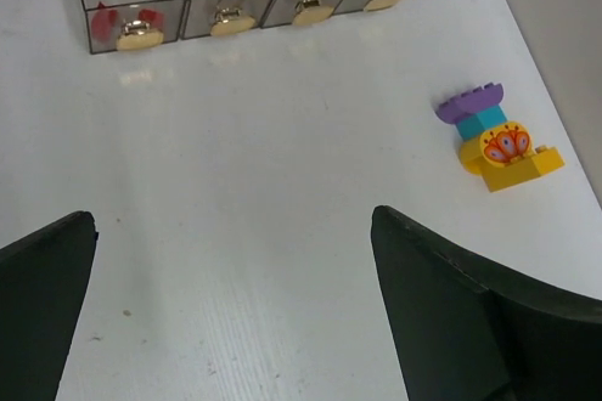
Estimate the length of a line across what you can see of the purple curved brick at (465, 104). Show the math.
Actual span ≈ 6.8 cm
Opposite edges: (438, 117), (502, 88)
Apparent span = sqrt((502 - 438)^2 + (117 - 88)^2) = 70 px
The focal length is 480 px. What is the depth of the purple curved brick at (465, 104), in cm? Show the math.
Distance from the camera = focal length * actual span / apparent span = 480 * 6.8 / 70 = 46.6 cm
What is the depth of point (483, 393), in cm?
8.0
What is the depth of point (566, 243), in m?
0.48
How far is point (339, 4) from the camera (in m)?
0.47
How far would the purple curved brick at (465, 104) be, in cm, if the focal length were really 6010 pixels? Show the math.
Distance from the camera = focal length * actual span / apparent span = 6010 * 6.8 / 70 = 583.8 cm
